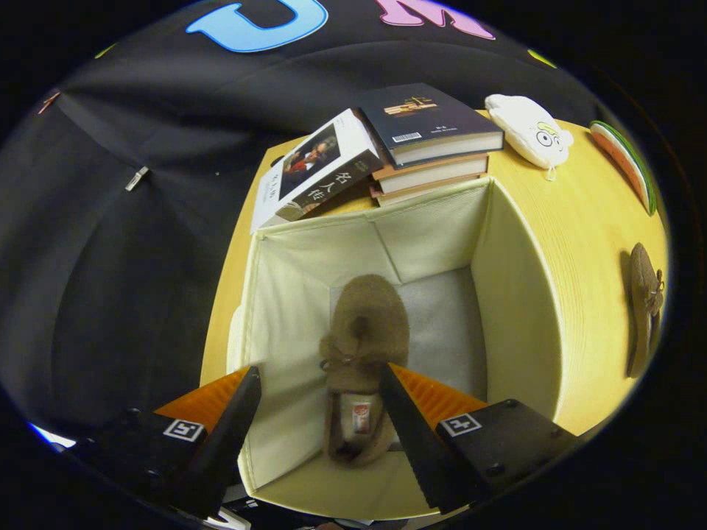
How much distance lies between the cream fabric storage box seen at [518, 294] and the surface at [366, 260], point to point (meters)? Answer in a sentence.

It comes to 0.150 m.

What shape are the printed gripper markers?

Roughly square

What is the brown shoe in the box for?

It is worn on the foot.

Tell me whether the surface at [445, 114] is closer to the camera than the surface at [223, 305]. (yes/no)

yes

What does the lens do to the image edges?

The wide-angle lens curves the scene and leaves the corners black.

ok so the surface at [235, 300] and the surface at [347, 263], which one is further away from the camera in this shot
Answer in a sentence.

The surface at [235, 300] is more distant.

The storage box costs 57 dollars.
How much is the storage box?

The storage box costs 57 dollars.

Depth order question: does the cream fabric storage box seen at [518, 294] come after the surface at [366, 260] going away from the camera? (yes/no)

no

